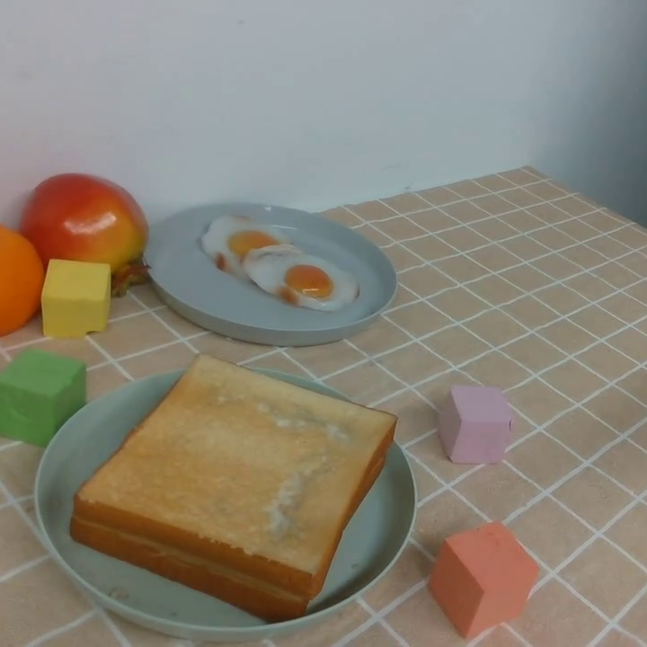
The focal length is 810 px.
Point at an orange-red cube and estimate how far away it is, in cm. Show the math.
Location: (483, 578)
Edge pixels: (440, 606), (524, 548)
Size in pixels = √((524 - 440)² + (606 - 548)²) = 102 px
Physical size ≈ 5.0 cm
Depth = focal length × physical size / size in pixels = 810 × 5.0 / 102 = 39.7 cm
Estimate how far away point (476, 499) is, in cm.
47.6
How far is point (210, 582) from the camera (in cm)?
37.0
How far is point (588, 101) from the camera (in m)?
1.00
